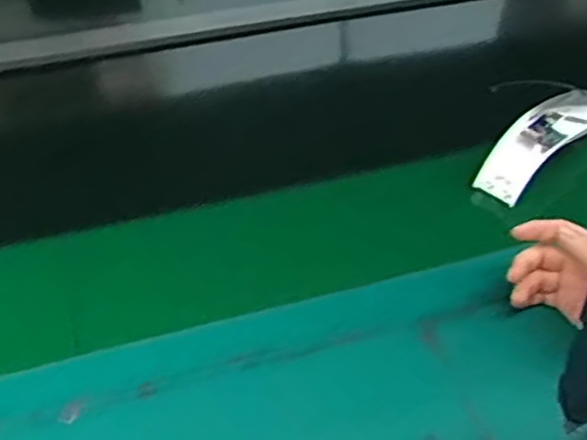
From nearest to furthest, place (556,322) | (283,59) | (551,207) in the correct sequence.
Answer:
(556,322) → (551,207) → (283,59)

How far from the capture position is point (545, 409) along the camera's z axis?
21.38 inches

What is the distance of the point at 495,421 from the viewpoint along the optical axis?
1.768 ft

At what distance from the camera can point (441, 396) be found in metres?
0.55

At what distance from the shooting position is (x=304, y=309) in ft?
1.96

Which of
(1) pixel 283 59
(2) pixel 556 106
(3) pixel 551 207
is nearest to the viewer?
(3) pixel 551 207

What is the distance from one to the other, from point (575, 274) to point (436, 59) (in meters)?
1.10

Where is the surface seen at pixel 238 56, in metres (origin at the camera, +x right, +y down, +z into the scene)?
(-0.120, -0.355, 1.603)

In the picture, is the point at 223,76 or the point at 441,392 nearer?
the point at 441,392

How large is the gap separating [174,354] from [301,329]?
10.0cm

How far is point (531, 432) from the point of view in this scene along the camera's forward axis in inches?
21.01

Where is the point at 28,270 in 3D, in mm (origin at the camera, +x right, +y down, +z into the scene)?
(-234, 45, 646)

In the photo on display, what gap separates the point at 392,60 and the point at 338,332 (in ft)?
3.73

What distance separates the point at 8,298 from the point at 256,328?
8.84 inches

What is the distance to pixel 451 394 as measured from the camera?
0.55 m

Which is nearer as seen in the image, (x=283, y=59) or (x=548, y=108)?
(x=548, y=108)

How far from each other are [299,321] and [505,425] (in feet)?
0.56

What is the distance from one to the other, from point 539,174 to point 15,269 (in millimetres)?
484

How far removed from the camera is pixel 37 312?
642 mm

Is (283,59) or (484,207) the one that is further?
(283,59)

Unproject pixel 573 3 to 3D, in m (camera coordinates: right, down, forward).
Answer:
(0.495, -0.383, 1.325)

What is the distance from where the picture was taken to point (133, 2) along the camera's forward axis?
1.27 m

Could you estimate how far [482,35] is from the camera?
4.635 feet
